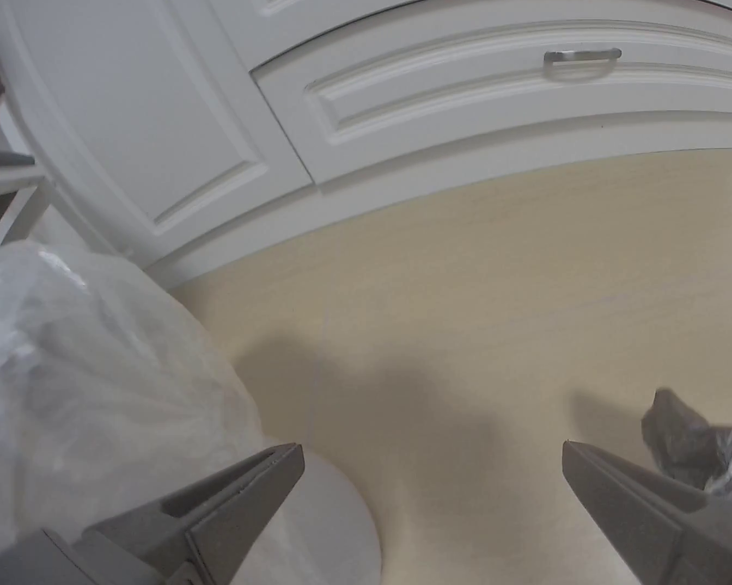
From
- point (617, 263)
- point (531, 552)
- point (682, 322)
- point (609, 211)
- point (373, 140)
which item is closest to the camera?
point (531, 552)

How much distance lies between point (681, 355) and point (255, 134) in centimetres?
55.1

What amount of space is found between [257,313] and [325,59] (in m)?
0.355

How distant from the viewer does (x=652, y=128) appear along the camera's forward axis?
10.19 inches

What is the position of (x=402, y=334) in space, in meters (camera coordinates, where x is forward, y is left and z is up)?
(0.293, -0.037, -0.045)

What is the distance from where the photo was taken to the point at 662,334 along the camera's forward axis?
0.163 m

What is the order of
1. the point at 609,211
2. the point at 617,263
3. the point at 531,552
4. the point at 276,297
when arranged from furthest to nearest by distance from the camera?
1. the point at 276,297
2. the point at 609,211
3. the point at 617,263
4. the point at 531,552

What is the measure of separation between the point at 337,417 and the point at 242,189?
0.371 meters

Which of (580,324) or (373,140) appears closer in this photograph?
(580,324)

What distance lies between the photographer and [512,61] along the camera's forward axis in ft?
0.839

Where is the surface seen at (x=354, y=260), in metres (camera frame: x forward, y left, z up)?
(0.406, 0.016, 0.045)

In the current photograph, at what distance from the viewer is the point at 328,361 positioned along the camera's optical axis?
31.6cm

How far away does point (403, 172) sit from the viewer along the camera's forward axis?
1.333 ft

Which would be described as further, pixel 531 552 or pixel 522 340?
pixel 522 340

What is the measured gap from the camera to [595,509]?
5.3 cm

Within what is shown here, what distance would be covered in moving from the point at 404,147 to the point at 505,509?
1.386 feet

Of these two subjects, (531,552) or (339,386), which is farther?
(339,386)

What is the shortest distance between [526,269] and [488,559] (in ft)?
0.900

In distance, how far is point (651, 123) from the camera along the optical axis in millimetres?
255

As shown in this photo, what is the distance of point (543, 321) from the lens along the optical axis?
23.0cm

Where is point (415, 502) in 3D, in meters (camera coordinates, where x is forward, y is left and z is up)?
(0.189, -0.033, -0.167)

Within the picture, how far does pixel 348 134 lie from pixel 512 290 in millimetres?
294

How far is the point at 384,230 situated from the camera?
0.422 meters
